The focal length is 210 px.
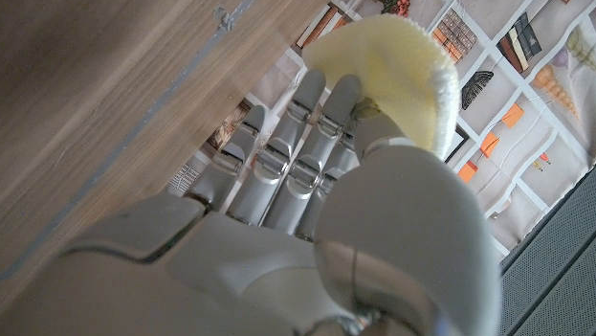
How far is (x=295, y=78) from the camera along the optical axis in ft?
1.835

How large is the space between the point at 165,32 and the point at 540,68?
0.882m

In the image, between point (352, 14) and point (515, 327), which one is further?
point (515, 327)

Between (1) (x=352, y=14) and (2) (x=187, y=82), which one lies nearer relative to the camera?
(2) (x=187, y=82)

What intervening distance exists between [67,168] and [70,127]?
0.198 feet

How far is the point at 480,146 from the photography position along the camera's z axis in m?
0.598

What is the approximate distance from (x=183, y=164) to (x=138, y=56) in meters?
0.357

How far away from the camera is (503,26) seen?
1.869ft

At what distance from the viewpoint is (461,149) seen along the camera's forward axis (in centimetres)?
59.6

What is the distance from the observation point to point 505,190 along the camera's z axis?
2.009 ft

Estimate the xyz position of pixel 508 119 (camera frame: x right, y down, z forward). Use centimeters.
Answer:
(58.9, -12.5, 59.4)

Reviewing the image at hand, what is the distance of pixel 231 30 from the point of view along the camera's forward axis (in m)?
0.301

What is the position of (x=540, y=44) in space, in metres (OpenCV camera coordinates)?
(0.651, -0.306, 0.578)

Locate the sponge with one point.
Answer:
(396, 67)

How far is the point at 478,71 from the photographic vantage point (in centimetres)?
57.9

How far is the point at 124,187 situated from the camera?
1.212ft

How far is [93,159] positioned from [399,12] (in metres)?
0.690

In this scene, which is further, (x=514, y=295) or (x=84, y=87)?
(x=514, y=295)
